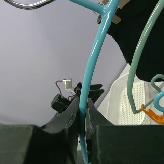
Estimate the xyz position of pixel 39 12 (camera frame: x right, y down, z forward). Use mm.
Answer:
(-249, -406, 800)

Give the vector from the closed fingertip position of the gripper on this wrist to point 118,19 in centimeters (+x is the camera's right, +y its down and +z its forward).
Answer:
(10.5, -20.2, 23.8)

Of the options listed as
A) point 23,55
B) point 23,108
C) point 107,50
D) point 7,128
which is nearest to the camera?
point 7,128

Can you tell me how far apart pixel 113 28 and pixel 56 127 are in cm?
41.1

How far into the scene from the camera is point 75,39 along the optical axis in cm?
89.0

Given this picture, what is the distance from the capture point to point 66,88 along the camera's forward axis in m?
0.61

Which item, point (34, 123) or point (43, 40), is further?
point (34, 123)

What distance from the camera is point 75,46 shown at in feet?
2.95

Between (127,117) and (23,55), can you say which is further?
(23,55)

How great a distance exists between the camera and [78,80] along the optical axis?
0.95m

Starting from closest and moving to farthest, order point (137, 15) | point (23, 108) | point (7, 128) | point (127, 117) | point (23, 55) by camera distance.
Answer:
point (7, 128) < point (137, 15) < point (127, 117) < point (23, 55) < point (23, 108)

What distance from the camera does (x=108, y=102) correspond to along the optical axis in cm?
80.0

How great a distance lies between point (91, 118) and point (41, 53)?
2.728 ft

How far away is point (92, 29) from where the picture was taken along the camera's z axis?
0.91 metres

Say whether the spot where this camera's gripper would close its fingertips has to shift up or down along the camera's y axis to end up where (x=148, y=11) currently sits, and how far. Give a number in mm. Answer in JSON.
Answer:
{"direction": "up", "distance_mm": 195}

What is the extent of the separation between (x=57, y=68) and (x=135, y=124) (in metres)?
0.57

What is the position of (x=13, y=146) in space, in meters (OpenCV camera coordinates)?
(-0.016, 0.015, 0.032)

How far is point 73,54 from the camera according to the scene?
90.7 centimetres

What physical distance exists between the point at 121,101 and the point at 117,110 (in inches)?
2.70

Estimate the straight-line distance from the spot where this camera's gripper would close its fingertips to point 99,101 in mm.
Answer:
904

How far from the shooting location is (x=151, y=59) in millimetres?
455

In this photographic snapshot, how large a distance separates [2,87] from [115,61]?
77.2 centimetres

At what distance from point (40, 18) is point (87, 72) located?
83.1 cm

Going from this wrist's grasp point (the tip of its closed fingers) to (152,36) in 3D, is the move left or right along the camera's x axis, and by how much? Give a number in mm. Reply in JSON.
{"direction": "right", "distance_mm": 202}

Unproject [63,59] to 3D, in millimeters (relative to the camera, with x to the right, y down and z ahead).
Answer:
(-122, -149, 895)

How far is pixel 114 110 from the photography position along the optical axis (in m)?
0.79
